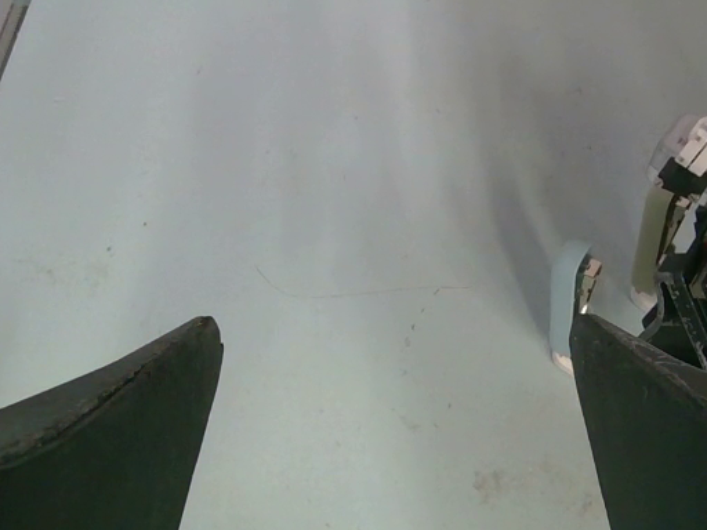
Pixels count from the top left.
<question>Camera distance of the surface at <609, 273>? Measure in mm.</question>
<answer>~466 millimeters</answer>
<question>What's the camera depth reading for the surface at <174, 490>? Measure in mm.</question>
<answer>~122 millimeters</answer>
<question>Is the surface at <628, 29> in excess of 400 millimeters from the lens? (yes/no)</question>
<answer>Yes</answer>
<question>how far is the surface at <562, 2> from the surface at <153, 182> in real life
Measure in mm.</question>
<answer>~468 millimeters</answer>
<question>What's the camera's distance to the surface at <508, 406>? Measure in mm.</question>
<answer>~413 millimeters</answer>
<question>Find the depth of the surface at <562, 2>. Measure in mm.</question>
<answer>~627 millimeters</answer>
